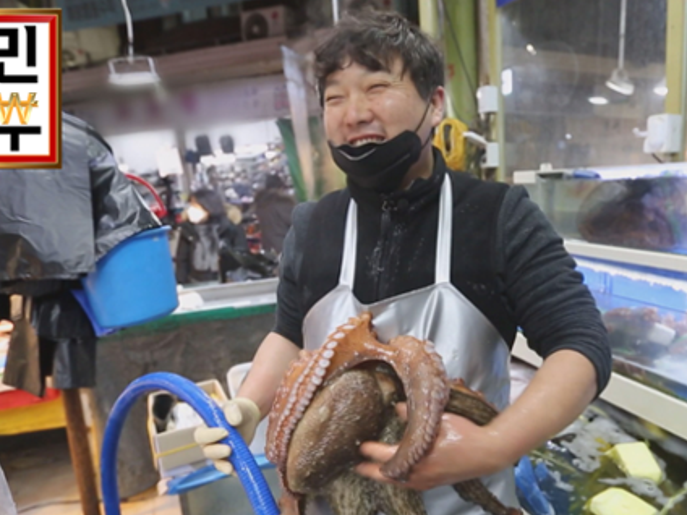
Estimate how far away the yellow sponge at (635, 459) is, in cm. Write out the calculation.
Edge pixels: (621, 443), (659, 483)
True size ~ 23.7 cm
Size in the image = sqrt((659 - 621)**2 + (483 - 443)**2) = 55 px
Focal length ~ 500 px
Distance from the camera = focal length * true size / size in the image = 500 * 23.7 / 55 = 215.5 cm
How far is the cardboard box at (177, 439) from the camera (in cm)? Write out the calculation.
Edge pixels: (169, 390), (169, 478)
True size ~ 31.9 cm
Size in the image = 478 - 390 = 88 px
Distance from the camera = focal length * true size / size in the image = 500 * 31.9 / 88 = 181.2 cm
